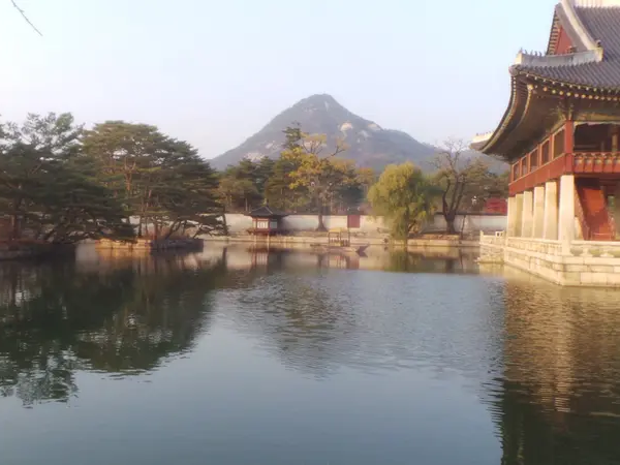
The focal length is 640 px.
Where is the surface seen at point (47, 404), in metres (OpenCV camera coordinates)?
(-4.00, 2.62, 9.80)

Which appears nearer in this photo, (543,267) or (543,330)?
(543,330)

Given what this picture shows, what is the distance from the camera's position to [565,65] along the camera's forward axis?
25179mm

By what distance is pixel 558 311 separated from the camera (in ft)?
59.2

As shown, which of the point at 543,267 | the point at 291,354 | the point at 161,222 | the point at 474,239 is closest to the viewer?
the point at 291,354

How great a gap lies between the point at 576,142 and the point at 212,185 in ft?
123

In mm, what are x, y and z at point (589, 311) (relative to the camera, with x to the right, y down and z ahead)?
(7999, 2263, 18016)

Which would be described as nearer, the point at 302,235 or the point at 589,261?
the point at 589,261

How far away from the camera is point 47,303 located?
2076 cm

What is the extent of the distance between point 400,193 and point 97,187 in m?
32.6

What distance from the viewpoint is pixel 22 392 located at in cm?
1045

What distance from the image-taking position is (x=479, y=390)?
34.1 ft

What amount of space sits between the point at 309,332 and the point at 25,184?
3129 centimetres

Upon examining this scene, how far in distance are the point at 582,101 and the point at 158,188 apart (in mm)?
38445

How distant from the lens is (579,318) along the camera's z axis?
16.8 metres

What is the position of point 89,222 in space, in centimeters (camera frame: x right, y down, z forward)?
(-1510, -67, 4403)

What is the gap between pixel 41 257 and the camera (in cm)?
4254

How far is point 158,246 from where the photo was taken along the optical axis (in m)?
53.8

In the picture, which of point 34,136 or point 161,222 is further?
point 161,222

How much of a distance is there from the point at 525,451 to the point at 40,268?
32365 millimetres

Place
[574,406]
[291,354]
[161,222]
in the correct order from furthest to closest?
[161,222] → [291,354] → [574,406]

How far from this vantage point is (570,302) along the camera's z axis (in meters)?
19.8

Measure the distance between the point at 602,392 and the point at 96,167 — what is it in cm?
4702
